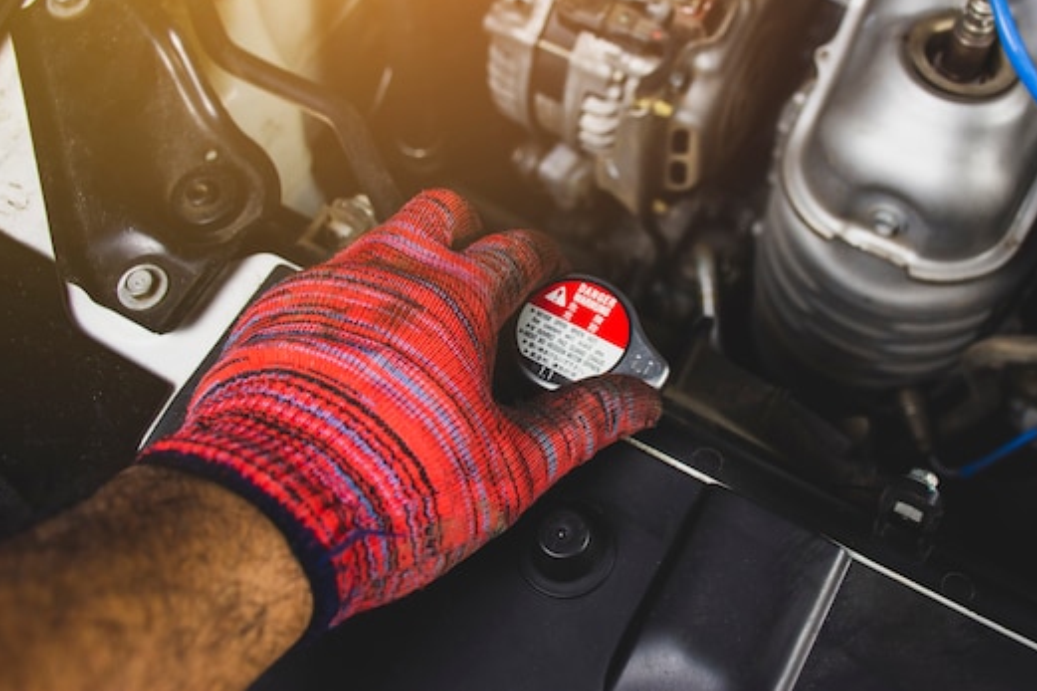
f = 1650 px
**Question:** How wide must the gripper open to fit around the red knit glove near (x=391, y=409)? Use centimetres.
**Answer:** About 11.3 cm, judging by the image.

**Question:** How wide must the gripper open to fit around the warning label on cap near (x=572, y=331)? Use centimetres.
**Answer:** About 4.5 cm, judging by the image.

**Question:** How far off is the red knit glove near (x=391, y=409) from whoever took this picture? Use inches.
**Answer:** About 22.4 in from the camera.

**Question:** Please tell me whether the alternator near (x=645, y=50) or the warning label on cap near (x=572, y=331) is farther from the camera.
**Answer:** The alternator.

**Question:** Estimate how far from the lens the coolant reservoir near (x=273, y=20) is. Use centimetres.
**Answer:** Roughly 75.2 cm.

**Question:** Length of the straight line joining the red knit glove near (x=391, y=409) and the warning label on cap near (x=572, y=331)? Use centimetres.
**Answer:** My estimate is 10.6 cm.

